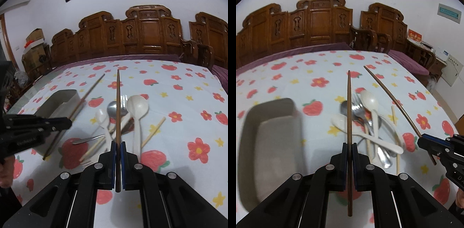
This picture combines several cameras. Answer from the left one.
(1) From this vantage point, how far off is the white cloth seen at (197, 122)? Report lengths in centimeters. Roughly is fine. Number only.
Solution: 20
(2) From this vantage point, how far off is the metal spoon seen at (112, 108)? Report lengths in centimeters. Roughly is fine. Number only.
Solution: 27
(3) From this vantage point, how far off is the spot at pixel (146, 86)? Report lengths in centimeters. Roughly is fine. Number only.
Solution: 34
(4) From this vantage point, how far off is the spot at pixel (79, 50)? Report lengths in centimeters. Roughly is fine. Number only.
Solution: 136
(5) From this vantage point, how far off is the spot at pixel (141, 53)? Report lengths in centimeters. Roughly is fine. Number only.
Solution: 106
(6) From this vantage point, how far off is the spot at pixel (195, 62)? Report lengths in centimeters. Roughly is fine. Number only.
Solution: 47
